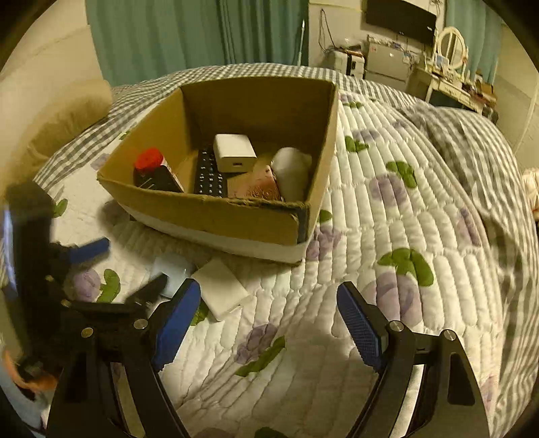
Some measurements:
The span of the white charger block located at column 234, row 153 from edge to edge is 5.3 centimeters.
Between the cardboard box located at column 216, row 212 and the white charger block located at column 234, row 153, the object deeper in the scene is the white charger block.
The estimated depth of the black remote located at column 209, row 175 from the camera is 25.2 centimeters.
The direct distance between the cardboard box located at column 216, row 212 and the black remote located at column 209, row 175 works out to 13.6 centimeters.
